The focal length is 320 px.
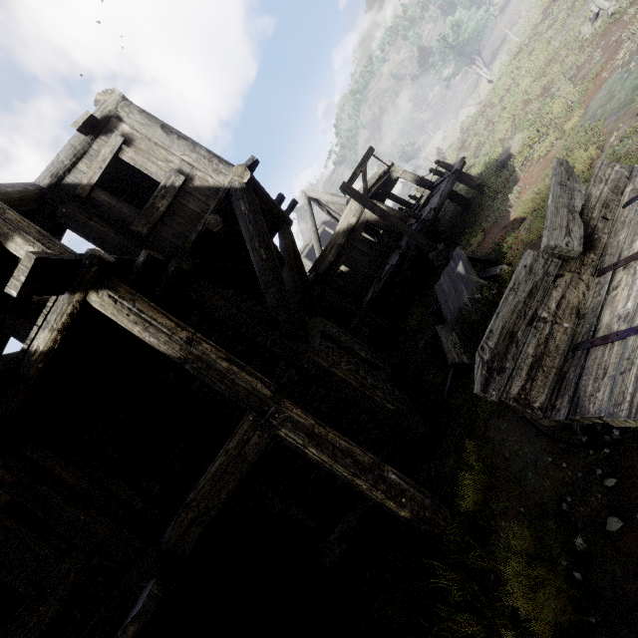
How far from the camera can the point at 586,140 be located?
705cm

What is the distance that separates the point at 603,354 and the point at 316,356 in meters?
4.23

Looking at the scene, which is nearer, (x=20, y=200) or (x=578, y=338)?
(x=578, y=338)

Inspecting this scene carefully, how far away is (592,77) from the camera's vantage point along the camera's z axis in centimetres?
892

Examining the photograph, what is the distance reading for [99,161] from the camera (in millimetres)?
5836

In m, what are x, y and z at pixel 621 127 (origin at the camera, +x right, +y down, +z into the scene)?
(5.76, -3.66, 6.08)

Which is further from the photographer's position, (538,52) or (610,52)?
(538,52)

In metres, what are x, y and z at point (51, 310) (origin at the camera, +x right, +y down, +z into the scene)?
(-3.23, -0.10, 3.84)

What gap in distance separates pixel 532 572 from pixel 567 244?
293cm

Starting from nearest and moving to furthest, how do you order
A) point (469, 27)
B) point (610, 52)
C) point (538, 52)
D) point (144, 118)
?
1. point (144, 118)
2. point (610, 52)
3. point (538, 52)
4. point (469, 27)

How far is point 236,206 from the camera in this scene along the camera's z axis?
19.2ft

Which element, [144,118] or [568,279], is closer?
[568,279]

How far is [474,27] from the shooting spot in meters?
46.7

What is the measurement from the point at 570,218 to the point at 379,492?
11.6 ft

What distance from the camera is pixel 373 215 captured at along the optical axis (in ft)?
51.8

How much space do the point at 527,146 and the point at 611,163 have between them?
1020 centimetres

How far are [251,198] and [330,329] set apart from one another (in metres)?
5.26

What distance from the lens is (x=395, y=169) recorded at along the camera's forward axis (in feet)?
51.4

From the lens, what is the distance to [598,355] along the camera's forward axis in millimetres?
2389

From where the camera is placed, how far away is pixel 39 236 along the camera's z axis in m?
3.88

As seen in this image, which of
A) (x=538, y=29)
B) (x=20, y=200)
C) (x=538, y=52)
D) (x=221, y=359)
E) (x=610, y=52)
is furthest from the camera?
(x=538, y=29)

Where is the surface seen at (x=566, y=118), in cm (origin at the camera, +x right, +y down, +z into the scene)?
(690, -560, 889)

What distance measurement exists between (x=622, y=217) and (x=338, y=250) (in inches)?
526
